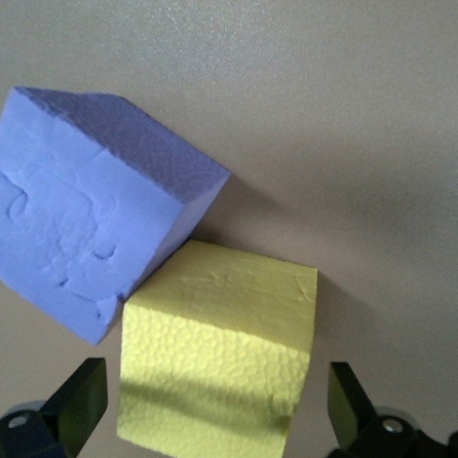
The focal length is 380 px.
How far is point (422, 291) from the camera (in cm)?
16.0
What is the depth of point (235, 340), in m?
0.113
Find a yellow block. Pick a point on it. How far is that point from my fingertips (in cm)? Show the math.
Where the fingertips would meet: at (218, 380), depth ≈ 16.4 cm
Yellow block: at (216, 365), depth ≈ 11.7 cm
Forward = object depth − fingertip depth = 11.7 − 16.4 = -4.7 cm
Right of the fingertips ≈ 0.3 cm
Down from the fingertips ≈ -2.3 cm
Total distance = √(forward² + right² + down²) = √((-4.7)² + 0.3² + (-2.3)²) = 5.2 cm
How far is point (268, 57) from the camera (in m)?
0.142
